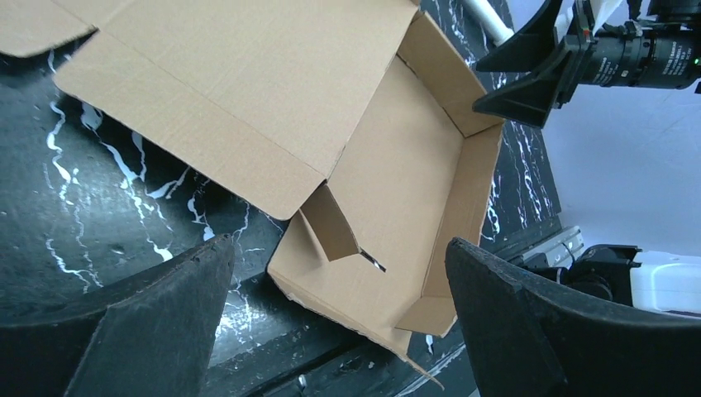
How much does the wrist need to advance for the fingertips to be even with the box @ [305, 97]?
16.5 cm
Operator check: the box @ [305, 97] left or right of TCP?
Left
